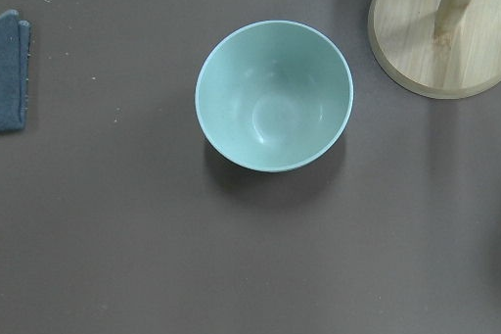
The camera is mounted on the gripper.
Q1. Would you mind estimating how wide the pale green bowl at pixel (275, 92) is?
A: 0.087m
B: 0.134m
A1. B: 0.134m

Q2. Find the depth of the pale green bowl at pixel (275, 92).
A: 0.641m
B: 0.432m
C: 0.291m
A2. B: 0.432m

